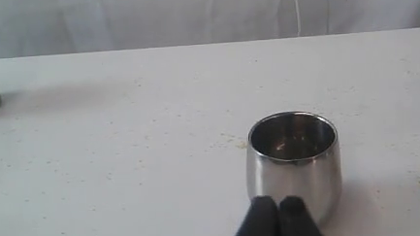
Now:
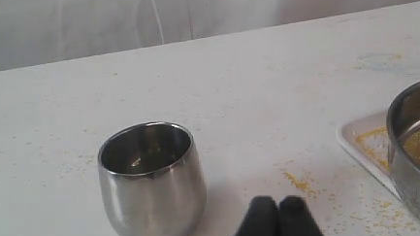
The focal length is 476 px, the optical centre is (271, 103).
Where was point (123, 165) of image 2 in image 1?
[269, 148]
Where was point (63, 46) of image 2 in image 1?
[209, 30]
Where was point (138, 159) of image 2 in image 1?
[282, 144]
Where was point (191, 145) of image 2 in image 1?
[335, 139]
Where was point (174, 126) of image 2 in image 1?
[319, 119]
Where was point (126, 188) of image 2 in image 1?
[271, 171]
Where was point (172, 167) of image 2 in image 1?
[315, 158]
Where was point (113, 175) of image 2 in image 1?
[261, 156]
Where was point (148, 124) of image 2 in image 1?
[296, 113]
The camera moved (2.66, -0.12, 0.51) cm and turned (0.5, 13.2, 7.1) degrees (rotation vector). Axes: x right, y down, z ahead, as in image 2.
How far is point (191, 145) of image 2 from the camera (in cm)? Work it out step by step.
Match in image 1: (335, 139)
Lens distortion: small
With the camera's turn undone = (335, 139) rotated by (-0.5, -13.2, -7.1) degrees = (229, 142)
Shift in x = 229 - 191 = 38 px
Pixels from centre = 229 - 271 = -42 px
Depth = (focal length * move right - pixels from centre * move ahead) / shift = (476 * 2.66 - (-42) * 0.51) / 38 = (1266.16 - (-21.42)) / 38 = 1287.58 / 38 = 33.9 cm
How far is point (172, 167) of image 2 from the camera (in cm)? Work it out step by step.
Match in image 1: (315, 158)
Lens distortion: small
With the camera's turn undone = (315, 158) rotated by (-0.5, -13.2, -7.1) degrees = (212, 163)
Shift in x = 212 - 172 = 40 px
Pixels from centre = 212 - 271 = -59 px
Depth = (focal length * move right - pixels from centre * move ahead) / shift = (476 * 2.66 - (-59) * 0.51) / 40 = (1266.16 - (-30.09)) / 40 = 1296.25 / 40 = 32.4 cm
